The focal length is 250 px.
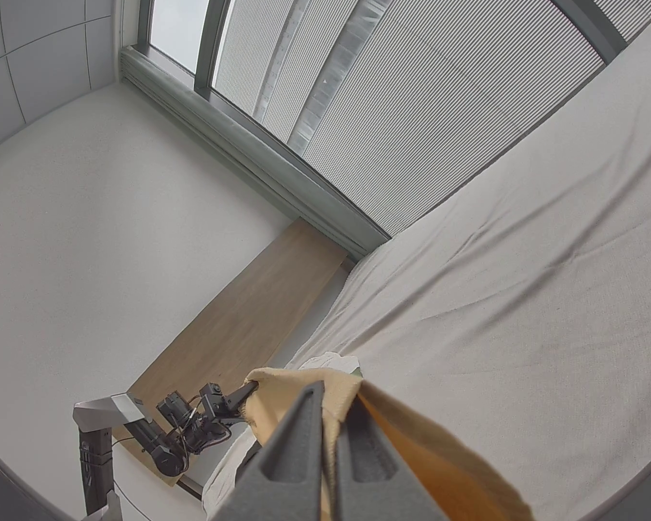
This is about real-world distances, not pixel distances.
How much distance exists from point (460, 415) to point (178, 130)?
2091mm

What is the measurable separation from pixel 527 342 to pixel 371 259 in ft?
3.54

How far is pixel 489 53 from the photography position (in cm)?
64.6

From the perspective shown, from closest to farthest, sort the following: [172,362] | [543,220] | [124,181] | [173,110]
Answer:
[543,220] → [172,362] → [124,181] → [173,110]

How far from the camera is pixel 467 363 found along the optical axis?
0.33 m

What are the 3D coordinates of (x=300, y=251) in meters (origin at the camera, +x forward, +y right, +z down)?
(1.446, -0.148, -0.054)

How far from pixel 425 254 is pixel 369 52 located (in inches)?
35.08

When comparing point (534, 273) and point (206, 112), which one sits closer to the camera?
point (534, 273)

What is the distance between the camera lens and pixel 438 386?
1.145ft

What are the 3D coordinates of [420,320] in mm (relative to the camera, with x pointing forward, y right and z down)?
(532, 213, 134)

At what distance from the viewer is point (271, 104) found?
1.31 m

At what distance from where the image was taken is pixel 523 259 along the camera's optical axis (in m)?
0.36

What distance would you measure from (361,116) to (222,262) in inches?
40.75

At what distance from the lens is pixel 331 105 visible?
1136mm

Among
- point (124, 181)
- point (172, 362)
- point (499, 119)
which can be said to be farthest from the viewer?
point (124, 181)

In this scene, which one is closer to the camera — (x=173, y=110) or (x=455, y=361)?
(x=455, y=361)

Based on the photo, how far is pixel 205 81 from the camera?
137.1cm

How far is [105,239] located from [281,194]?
3.360 feet

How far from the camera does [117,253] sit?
3.459 ft

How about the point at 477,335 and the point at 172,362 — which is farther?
the point at 172,362

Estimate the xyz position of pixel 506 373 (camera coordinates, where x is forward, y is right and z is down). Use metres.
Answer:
(0.260, 0.231, 0.145)

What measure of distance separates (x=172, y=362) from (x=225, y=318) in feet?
1.02

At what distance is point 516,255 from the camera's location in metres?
0.39
